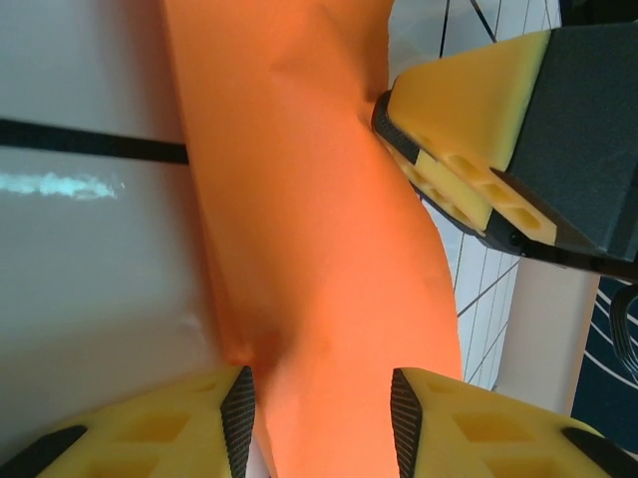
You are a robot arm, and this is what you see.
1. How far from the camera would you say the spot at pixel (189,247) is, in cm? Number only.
8.5
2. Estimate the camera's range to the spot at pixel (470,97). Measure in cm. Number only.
10.2
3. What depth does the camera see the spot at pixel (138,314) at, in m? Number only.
0.077
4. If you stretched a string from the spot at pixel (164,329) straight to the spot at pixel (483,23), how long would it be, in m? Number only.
0.251
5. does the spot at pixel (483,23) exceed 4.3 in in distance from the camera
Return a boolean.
true
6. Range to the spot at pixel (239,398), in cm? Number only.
8.1
